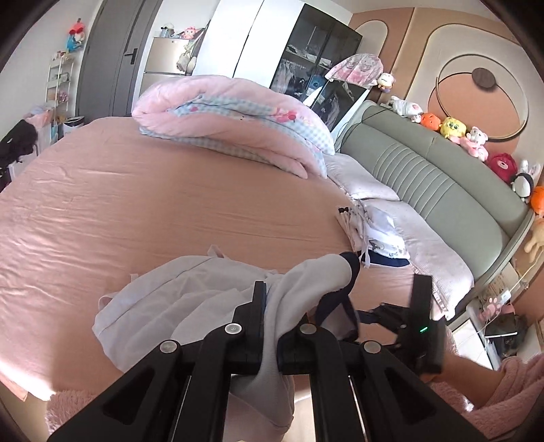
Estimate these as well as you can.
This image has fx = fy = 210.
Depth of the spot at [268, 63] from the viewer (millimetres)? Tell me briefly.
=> The depth is 1473mm.
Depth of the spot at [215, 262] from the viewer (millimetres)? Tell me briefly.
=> Its depth is about 368mm.
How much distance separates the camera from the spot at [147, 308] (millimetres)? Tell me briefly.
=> Estimated at 251mm.
